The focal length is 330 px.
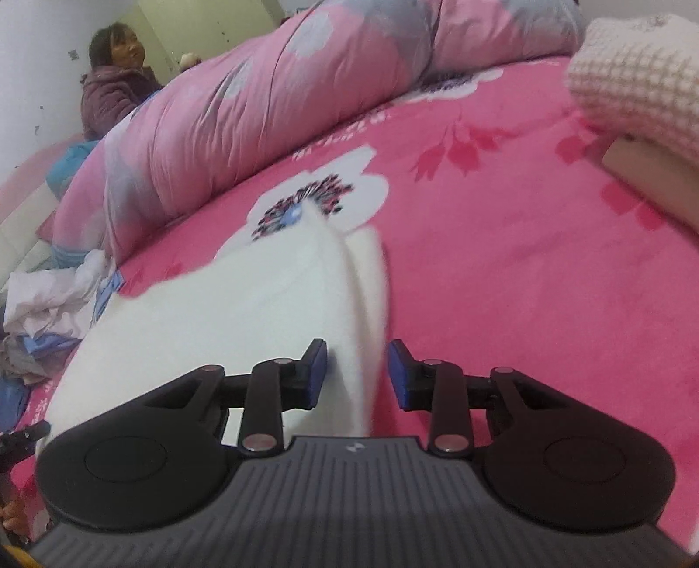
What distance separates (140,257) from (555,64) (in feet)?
3.098

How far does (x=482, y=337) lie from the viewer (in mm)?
177

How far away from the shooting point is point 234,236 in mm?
431

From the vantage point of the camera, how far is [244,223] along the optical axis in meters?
0.447

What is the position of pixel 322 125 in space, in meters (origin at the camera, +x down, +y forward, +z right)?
(-0.264, 0.538, -0.060)

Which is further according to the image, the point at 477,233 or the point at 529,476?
the point at 477,233

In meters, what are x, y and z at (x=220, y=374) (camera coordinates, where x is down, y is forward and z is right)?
(0.029, 0.087, -0.040)

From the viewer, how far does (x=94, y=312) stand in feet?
1.651

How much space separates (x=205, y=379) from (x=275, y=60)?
56.1 cm

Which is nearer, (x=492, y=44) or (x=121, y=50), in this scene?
(x=492, y=44)

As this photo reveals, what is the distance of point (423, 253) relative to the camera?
0.253 m

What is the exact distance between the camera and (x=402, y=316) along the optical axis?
21.6cm

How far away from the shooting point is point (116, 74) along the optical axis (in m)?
0.664

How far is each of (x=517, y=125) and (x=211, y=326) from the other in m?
0.395

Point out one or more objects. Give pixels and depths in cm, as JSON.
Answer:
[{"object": "person", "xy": [113, 88], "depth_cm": 66.2}]

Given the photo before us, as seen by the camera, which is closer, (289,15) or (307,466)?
(307,466)

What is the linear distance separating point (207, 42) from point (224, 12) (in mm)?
223

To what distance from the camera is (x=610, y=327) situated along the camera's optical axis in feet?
0.459
